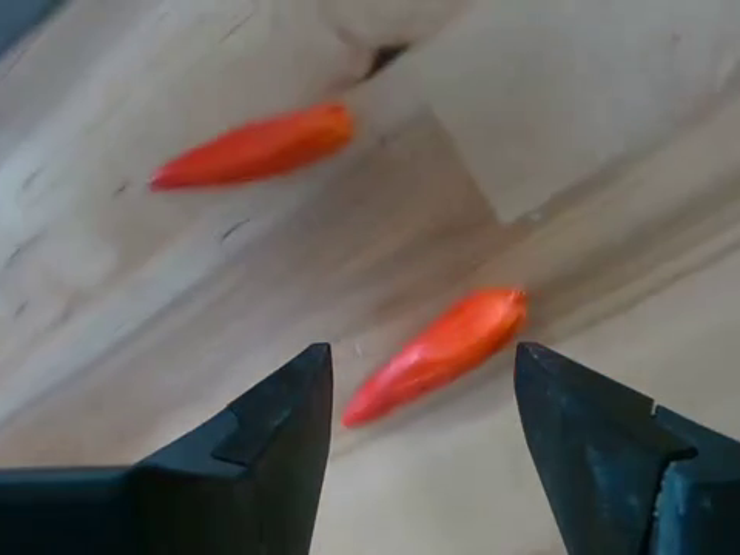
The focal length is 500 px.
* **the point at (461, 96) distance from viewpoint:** 112 millimeters.
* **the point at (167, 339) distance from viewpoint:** 151 millimeters.
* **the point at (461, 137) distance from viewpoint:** 114 millimeters.
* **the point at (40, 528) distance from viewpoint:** 37 millimeters.
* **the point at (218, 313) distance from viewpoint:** 144 millimeters.
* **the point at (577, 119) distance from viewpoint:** 107 millimeters.
